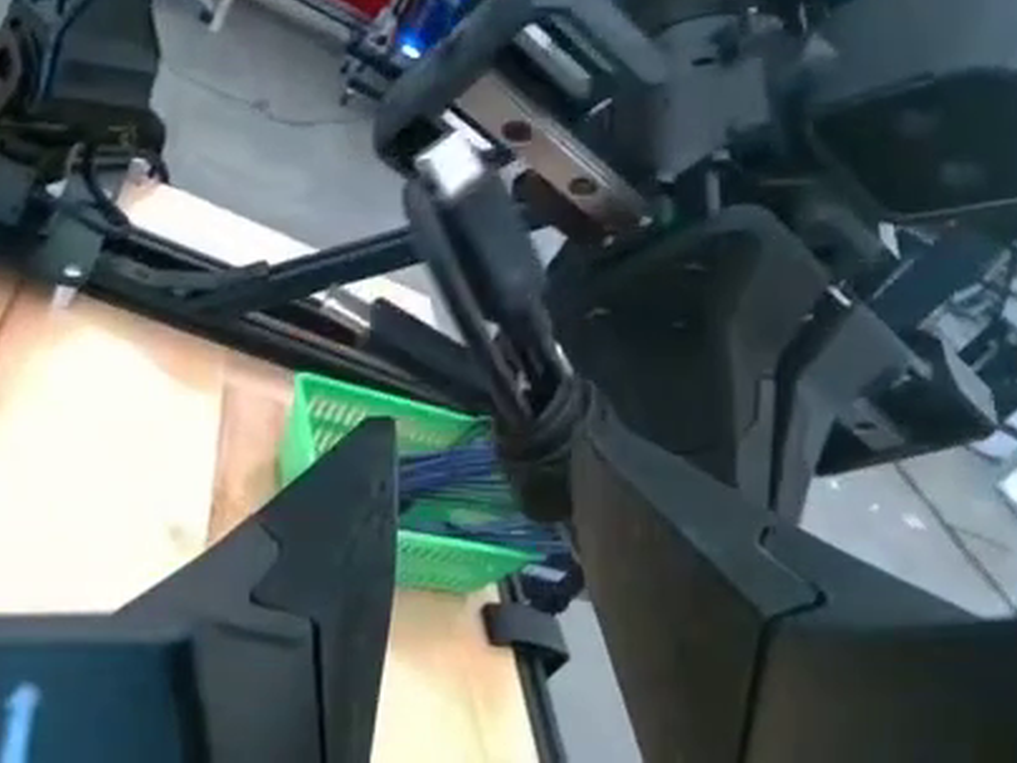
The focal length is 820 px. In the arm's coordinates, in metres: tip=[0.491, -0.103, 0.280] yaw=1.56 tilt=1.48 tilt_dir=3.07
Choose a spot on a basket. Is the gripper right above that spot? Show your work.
Basket: at (451, 565)
Spot straight below the gripper: below the image
Offset right in the image ≈ 0.151 m
Offset up in the image ≈ 0.279 m
Image right, in the arm's axes = (cos(yaw), sin(yaw)) = (cos(1.56), sin(1.56)) = (0.011, 1.000)
Image up, in the arm's axes = (-sin(yaw), cos(yaw)) = (-1.000, 0.011)
Move = offset right × image right + offset up × image up = 0.151 × (0.011, 1.000) + 0.279 × (-1.000, 0.011) = (-0.277, 0.154) m
Goal = tip + move = (0.491, -0.103) + (-0.277, 0.154) = (0.214, 0.051) m
Distance to move = √((-0.277)² + 0.154²) = 0.317 m
Lined up (within 0.02 m)? 0.317 ≥ 0.02, so no
